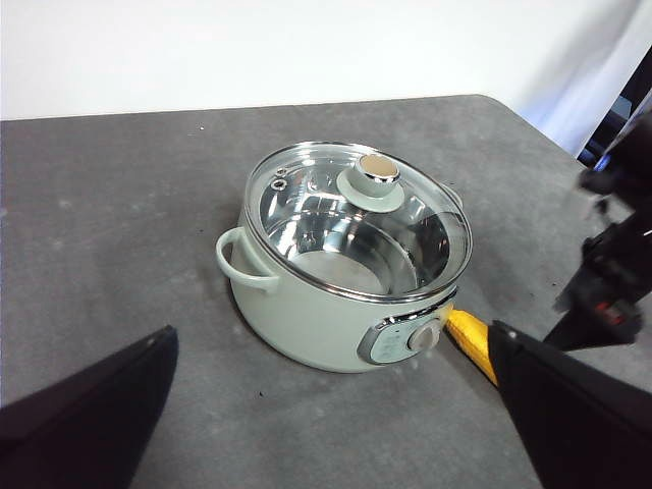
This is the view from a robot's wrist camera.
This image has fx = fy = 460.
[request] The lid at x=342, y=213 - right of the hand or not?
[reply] Yes
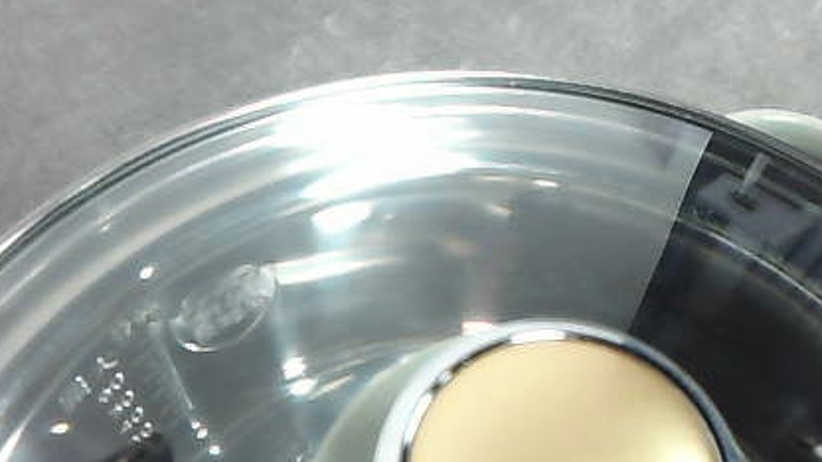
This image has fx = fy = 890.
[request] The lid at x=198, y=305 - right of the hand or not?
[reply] No
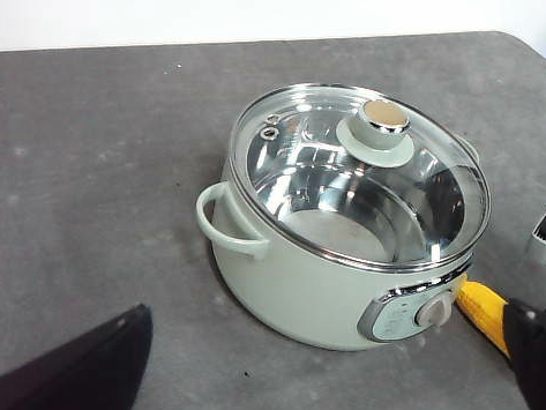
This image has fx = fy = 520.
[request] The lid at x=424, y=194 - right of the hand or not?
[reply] Yes
